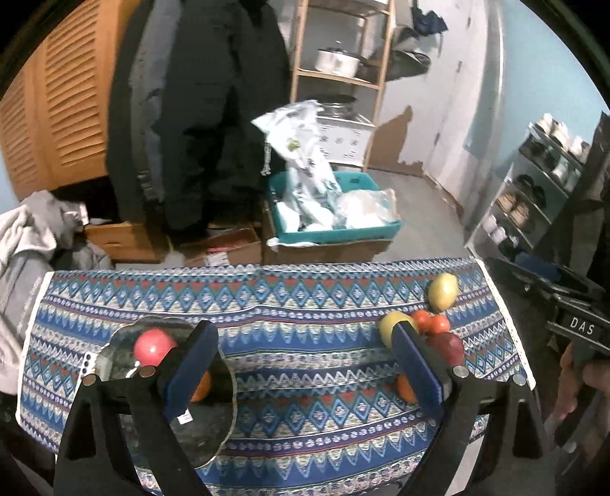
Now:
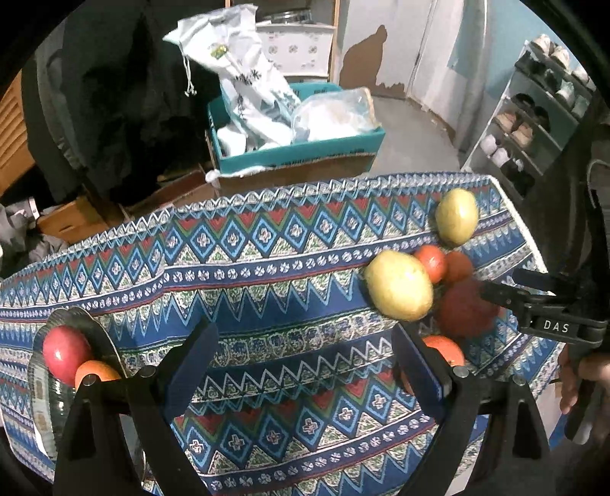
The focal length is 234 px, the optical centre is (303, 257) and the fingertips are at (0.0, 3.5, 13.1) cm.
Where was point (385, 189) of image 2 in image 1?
[397, 272]
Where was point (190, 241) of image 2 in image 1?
[274, 291]
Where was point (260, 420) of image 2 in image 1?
[311, 404]
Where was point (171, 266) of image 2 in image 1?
[261, 305]
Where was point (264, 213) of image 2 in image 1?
[320, 280]
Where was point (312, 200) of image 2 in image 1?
[350, 276]
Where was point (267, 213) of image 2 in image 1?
[322, 280]
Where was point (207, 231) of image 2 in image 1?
[284, 286]
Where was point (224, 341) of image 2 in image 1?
[293, 354]
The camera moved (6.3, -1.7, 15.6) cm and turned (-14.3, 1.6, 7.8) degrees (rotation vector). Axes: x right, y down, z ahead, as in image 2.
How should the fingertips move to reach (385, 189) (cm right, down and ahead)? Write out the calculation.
In image 1: (397, 272)
Lens distortion: too large to triangulate
Depth by eye ≈ 30.0 cm
Right of the camera ≈ 11.3 cm
Down from the camera ≈ -9.3 cm
From the fingertips = (right, down, depth) - fingertips = (11.3, -9.3, 30.0) - (0.0, 3.5, 13.1) = (11.3, -12.8, 16.9) cm
Between the fingers? no
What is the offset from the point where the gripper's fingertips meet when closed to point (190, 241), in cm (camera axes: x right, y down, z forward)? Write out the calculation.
In image 1: (274, 291)
Lens distortion: too large to triangulate
Depth by eye ≈ 23.1 cm
Right of the camera ≈ -12.1 cm
Down from the camera ≈ -1.7 cm
From the fingertips = (right, down, depth) - fingertips = (-12.1, -1.7, 23.1) - (0.0, 3.5, 13.1) = (-12.1, -5.2, 10.0) cm
Between the fingers? no
